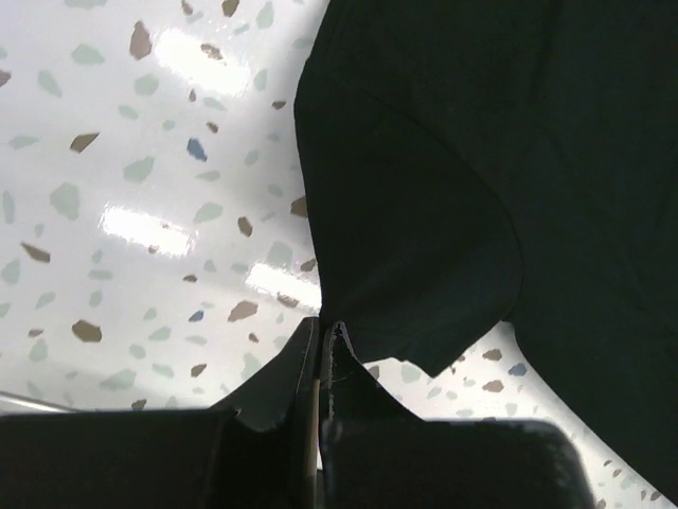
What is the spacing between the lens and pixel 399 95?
26.1 centimetres

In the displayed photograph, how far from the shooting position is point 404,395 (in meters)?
0.34

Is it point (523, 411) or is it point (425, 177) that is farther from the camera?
point (523, 411)

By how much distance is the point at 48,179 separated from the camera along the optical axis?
0.25 meters

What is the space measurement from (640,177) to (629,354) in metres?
0.15

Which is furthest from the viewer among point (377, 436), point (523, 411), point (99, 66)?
point (523, 411)

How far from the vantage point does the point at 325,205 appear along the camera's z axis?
0.26m

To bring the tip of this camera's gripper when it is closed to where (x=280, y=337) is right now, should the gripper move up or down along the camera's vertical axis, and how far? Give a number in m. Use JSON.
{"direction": "down", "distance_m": 0.035}

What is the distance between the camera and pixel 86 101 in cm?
24.4

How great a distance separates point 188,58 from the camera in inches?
9.88

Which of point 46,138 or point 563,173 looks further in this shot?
point 563,173

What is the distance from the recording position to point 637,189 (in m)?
0.30

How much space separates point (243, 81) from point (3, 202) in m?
0.16

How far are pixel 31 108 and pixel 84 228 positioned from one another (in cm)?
7.4

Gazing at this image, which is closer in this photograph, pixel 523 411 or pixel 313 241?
pixel 313 241

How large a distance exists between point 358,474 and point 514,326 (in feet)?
1.13

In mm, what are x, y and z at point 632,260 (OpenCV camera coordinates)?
(226, 2, 321)

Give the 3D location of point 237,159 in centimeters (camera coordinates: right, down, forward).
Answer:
(-7.1, -6.5, 27.1)

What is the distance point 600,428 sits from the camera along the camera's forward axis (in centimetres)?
37.1

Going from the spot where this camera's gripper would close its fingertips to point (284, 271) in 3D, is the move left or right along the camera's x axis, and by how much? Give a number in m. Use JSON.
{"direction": "left", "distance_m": 0.036}

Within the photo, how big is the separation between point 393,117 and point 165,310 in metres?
0.20

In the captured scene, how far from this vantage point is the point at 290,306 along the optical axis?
0.30m

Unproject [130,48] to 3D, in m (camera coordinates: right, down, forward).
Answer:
(-0.128, -0.125, 0.243)

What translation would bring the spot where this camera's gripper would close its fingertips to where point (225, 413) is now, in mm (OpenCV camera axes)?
(-3, -10, -110)

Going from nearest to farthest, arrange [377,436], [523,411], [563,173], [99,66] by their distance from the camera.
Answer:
[377,436] → [99,66] → [563,173] → [523,411]

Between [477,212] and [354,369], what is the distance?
0.728ft

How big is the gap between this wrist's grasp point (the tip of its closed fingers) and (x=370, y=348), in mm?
145
